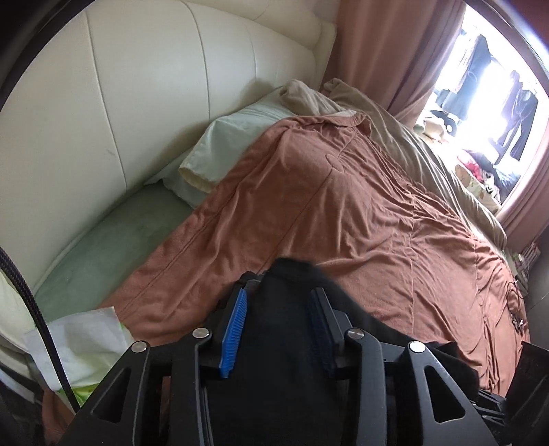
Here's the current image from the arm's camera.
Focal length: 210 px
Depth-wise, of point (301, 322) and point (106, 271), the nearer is point (301, 322).
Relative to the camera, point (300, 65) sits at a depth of 71.4 cm.
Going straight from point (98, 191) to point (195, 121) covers 22.2 cm.
